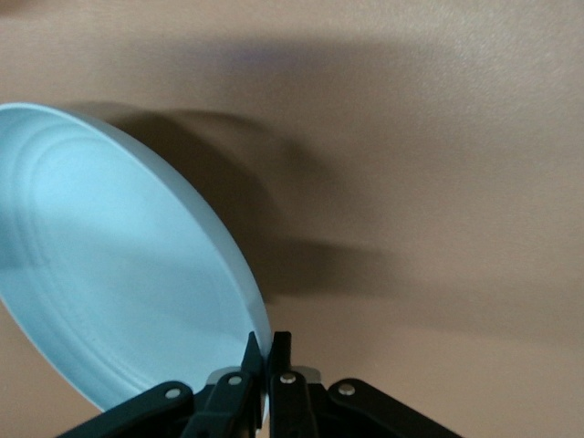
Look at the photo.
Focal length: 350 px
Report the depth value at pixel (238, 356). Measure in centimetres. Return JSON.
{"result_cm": 18}
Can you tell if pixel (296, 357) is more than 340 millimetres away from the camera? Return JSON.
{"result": false}
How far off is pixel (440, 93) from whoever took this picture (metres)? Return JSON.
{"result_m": 0.15}
